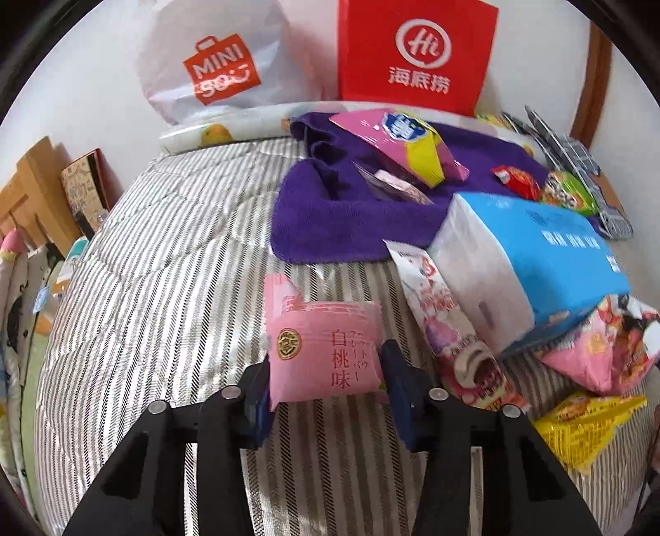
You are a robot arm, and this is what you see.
distance from camera to the pink-yellow bag seen at (404, 144)? (in cm)

17.7

Let me know the depth of the pink packet seen at (322, 351). (in cm)

8.8

does point (121, 267) sit closer to the lens than point (464, 158) does
(Y/N)

Y

